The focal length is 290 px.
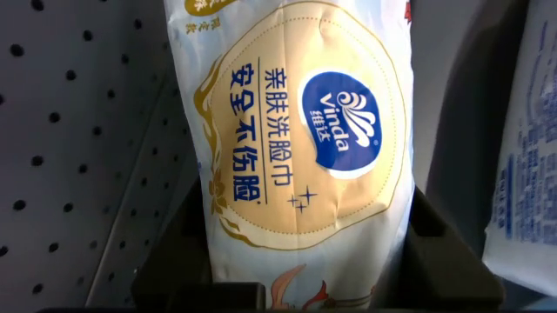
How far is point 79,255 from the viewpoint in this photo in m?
0.190

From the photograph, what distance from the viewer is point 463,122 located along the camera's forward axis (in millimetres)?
188

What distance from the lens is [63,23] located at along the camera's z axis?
0.152 m

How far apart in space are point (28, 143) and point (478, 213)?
26.4cm

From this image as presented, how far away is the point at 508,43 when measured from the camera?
18.9cm

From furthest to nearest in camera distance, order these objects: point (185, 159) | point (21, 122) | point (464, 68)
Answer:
point (185, 159) → point (464, 68) → point (21, 122)

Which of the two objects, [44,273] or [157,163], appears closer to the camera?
[44,273]

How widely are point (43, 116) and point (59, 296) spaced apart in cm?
11.7

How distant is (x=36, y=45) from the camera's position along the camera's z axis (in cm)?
14.5

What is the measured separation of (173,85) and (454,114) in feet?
0.681

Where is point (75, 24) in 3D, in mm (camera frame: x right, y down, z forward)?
(-112, -76, 157)

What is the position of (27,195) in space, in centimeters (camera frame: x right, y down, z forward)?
(-13.8, 1.9, 15.6)

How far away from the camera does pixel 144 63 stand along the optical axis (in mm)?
199

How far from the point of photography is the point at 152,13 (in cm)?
19.5

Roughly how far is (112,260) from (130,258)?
16 millimetres

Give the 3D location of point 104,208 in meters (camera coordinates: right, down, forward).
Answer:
(-0.120, 0.033, 0.198)

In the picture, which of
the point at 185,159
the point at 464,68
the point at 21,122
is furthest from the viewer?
the point at 185,159

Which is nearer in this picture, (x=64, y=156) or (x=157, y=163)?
(x=64, y=156)

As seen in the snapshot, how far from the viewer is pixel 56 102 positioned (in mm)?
158

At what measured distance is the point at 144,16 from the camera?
191 millimetres

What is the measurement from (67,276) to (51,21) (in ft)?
0.510

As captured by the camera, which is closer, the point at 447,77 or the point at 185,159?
the point at 447,77

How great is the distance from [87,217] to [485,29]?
0.301 meters
